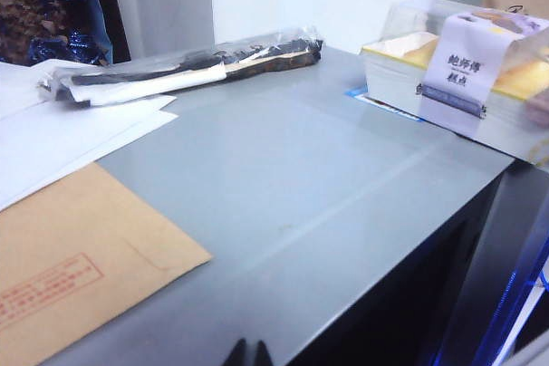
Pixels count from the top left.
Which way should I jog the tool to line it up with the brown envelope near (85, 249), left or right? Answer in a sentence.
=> Compared with the jaws, the brown envelope near (85, 249) is off to the left.
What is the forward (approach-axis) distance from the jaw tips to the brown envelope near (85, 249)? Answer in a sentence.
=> The gripper's remaining advance to be level with the brown envelope near (85, 249) is 5.7 centimeters.
